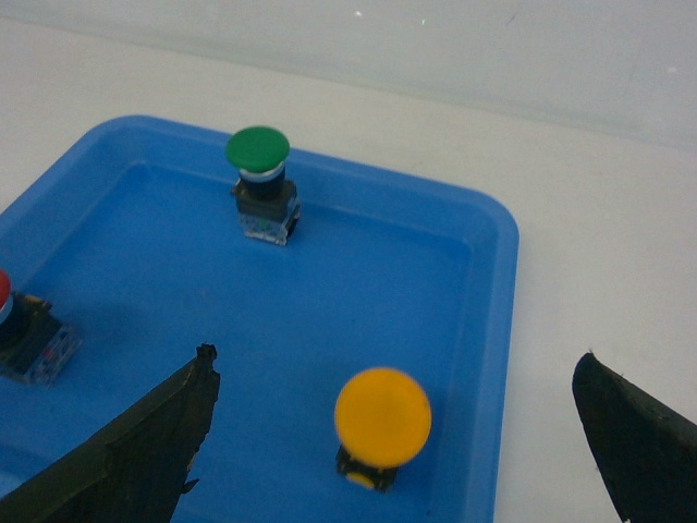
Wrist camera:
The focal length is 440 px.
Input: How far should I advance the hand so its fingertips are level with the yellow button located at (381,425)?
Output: 4.3 cm
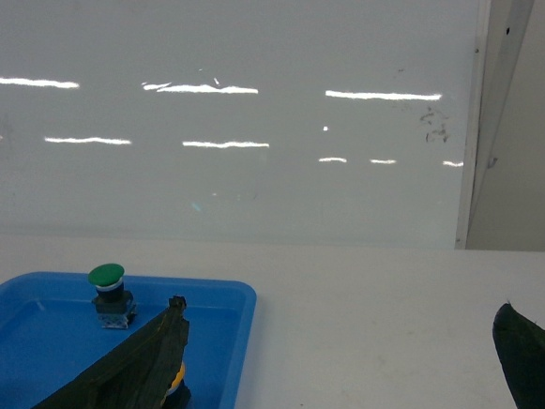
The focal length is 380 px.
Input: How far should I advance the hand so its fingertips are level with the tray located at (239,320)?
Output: 25.3 cm
